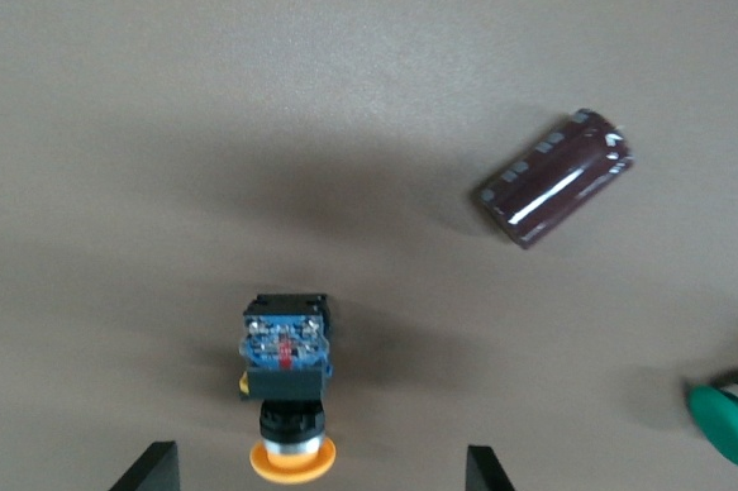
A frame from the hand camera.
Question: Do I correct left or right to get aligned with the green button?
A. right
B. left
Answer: A

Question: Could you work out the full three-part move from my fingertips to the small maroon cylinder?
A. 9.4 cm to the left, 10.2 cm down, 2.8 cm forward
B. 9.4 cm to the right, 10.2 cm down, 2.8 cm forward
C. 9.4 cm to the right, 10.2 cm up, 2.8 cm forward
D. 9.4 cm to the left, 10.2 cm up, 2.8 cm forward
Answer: C

